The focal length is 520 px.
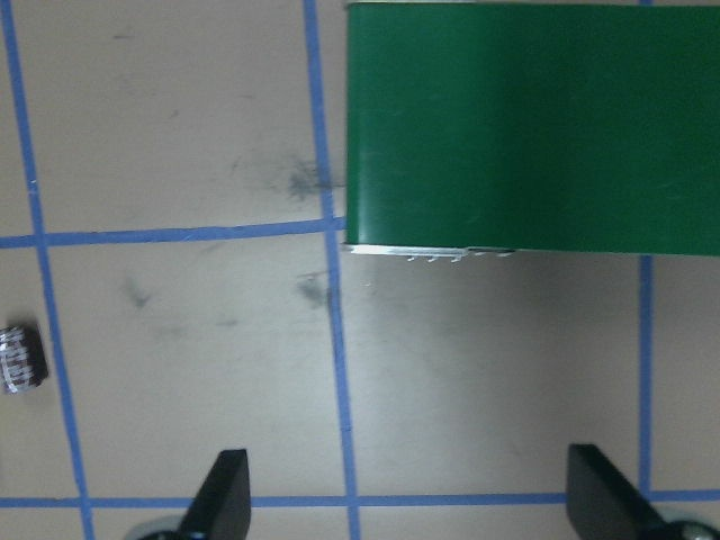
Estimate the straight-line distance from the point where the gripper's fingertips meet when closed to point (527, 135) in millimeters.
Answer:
236

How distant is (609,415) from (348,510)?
0.761 feet

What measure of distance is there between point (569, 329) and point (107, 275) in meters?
0.381

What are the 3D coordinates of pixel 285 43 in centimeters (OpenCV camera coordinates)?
(-6.1, -17.3, 39.8)

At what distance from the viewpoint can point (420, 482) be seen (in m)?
0.441

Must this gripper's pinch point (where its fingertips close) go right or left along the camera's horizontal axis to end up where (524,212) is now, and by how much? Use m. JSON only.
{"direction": "right", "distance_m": 0.090}

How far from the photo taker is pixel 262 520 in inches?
17.98

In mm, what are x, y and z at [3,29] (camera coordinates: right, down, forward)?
(-289, -192, 413)

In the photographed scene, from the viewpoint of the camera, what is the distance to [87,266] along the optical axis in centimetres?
43.5

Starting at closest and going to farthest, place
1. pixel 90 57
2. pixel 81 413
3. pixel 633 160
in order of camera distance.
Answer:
pixel 633 160 → pixel 90 57 → pixel 81 413

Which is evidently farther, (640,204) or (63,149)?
(63,149)

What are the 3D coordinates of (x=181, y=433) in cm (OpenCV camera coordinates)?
(-15.9, 14.3, 45.1)

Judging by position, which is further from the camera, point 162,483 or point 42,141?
point 162,483

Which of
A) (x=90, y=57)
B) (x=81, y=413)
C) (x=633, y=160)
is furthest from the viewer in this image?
(x=81, y=413)

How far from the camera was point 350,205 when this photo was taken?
13.36 inches

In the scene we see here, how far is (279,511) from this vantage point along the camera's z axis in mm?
454

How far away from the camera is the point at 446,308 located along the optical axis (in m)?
0.418

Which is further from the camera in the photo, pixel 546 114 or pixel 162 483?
pixel 162 483

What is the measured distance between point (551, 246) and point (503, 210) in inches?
1.51

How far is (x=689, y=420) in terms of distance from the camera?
16.37 inches

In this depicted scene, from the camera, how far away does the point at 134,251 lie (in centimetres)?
43.1

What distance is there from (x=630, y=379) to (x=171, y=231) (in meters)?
0.389

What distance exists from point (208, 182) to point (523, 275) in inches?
10.28

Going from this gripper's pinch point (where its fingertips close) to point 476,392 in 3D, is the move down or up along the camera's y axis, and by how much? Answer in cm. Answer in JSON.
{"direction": "down", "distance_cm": 4.2}

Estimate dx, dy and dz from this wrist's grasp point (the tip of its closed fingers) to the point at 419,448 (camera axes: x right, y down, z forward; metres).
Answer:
(0.034, 0.092, 0.276)

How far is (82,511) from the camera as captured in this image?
470 mm

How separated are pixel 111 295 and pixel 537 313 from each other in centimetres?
35.1
